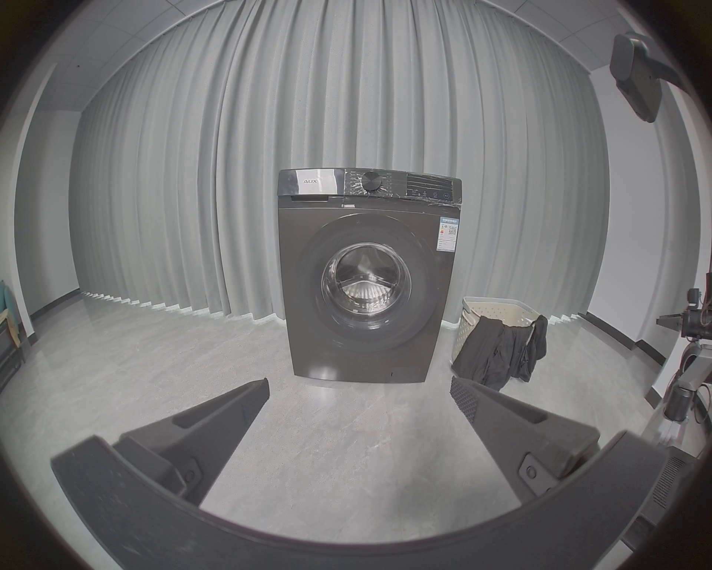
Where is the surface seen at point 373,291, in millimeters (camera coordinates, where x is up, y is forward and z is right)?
(-23, 663, 62)

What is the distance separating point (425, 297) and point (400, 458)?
21.52 inches

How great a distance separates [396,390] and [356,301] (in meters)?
0.46

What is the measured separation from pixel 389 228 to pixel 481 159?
961 millimetres

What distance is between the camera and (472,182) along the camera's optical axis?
1000 millimetres

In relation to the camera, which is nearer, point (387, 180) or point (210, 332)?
point (387, 180)

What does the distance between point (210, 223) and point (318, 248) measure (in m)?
1.00

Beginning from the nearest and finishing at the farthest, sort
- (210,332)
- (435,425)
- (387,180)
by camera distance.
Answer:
(387,180), (435,425), (210,332)

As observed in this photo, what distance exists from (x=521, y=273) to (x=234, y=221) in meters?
2.09

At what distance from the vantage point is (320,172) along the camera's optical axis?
0.54m

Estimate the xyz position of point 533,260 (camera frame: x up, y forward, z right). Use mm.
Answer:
(181, 1123, 1329)

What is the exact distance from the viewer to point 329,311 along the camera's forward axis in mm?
695

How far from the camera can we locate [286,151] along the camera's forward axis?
3.189 ft

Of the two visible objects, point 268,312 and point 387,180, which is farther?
point 268,312

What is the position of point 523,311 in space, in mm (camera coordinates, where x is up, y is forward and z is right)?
(-146, 819, 892)

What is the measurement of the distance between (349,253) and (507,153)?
1336mm

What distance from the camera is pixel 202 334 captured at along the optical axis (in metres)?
1.05

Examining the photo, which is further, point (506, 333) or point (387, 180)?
point (506, 333)

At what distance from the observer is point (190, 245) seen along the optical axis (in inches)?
44.32

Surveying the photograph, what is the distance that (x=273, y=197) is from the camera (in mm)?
1033

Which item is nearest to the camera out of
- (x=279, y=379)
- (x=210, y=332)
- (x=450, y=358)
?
(x=279, y=379)

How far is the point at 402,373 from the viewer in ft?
2.55

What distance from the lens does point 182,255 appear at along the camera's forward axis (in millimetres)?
1113
